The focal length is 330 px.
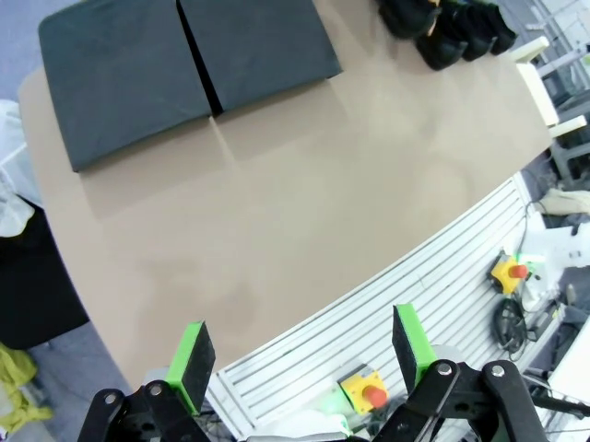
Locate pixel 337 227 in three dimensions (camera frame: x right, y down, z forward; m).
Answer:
(0.063, 0.001, 0.539)

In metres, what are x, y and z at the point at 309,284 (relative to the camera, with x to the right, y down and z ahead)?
(0.016, 0.089, 0.515)

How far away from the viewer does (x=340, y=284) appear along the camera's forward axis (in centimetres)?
52.9

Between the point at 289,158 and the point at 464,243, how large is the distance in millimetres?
530

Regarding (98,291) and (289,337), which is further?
(289,337)

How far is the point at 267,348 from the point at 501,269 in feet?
2.013

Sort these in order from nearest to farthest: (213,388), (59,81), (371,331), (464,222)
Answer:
(59,81) < (213,388) < (371,331) < (464,222)

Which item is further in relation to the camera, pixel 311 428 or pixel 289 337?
pixel 289 337

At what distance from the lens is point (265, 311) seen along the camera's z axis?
1.610 feet

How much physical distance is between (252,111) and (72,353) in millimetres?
1288

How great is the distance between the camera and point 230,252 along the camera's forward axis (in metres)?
0.486

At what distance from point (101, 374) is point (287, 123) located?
4.230ft

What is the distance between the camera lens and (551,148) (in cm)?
213.7

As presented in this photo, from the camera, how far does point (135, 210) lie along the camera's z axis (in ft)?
1.482

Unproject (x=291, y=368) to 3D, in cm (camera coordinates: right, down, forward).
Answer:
(-1.5, 28.4, 63.0)

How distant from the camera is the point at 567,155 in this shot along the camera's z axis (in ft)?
6.744

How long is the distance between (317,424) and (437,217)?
1.496 ft

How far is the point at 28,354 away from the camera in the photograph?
1020mm

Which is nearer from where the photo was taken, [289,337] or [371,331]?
[289,337]

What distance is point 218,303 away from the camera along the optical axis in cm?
47.2

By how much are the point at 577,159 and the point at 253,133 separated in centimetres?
292.2

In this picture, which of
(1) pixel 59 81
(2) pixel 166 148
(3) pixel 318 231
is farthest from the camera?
(3) pixel 318 231

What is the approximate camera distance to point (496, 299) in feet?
2.631
